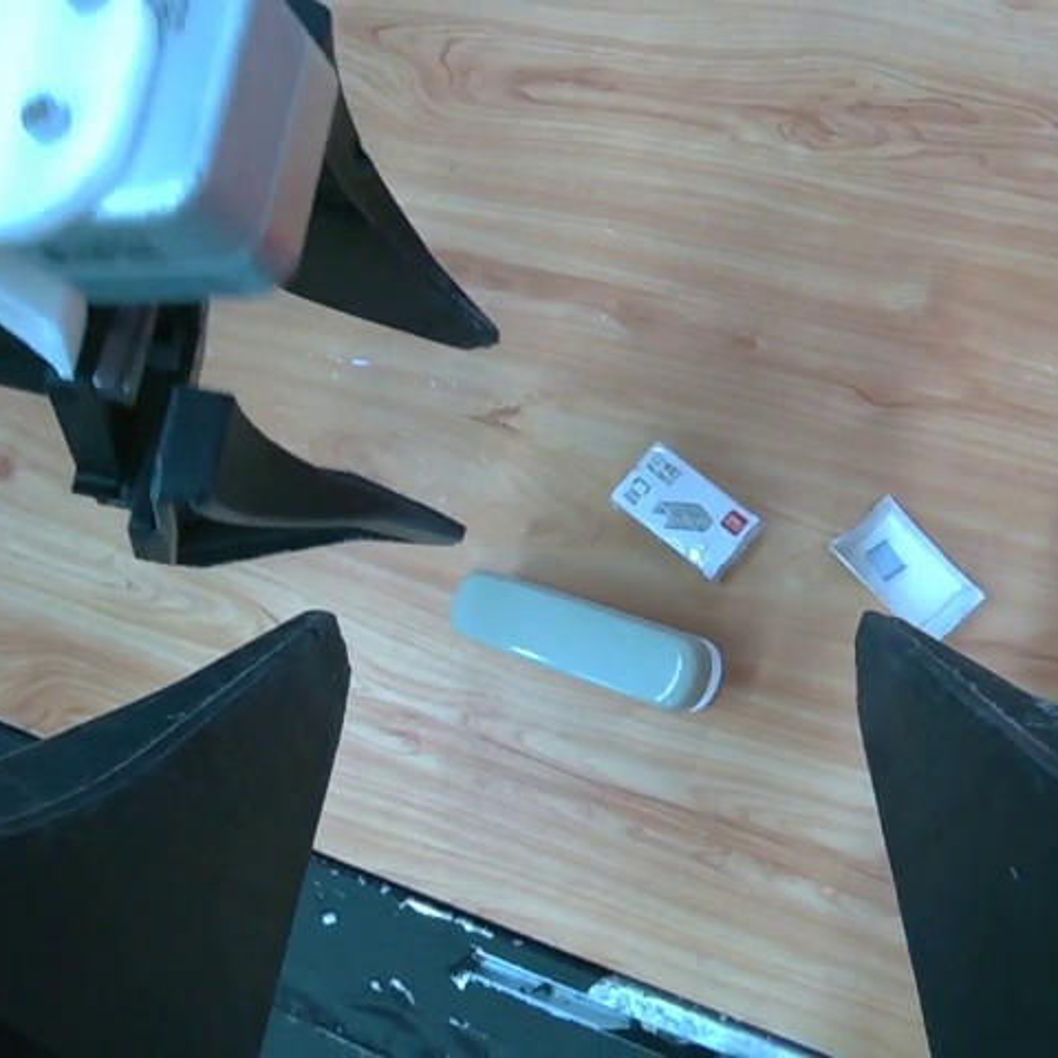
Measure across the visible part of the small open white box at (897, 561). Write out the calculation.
Actual span ≈ 5.4 cm
Endpoints: (859, 522), (959, 625)
Span in the image = √((959 − 859)² + (625 − 522)²) = 144 px
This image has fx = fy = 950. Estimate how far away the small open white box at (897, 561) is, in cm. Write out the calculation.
Depth = focal length × actual span ÷ span in the image = 950 × 5.4 ÷ 144 = 35.6 cm
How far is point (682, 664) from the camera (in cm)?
33.4
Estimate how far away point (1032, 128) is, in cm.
38.8
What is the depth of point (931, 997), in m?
0.114
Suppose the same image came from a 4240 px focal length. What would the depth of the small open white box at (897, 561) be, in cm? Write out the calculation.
Depth = focal length × actual span ÷ span in the image = 4240 × 5.4 ÷ 144 = 159.0 cm
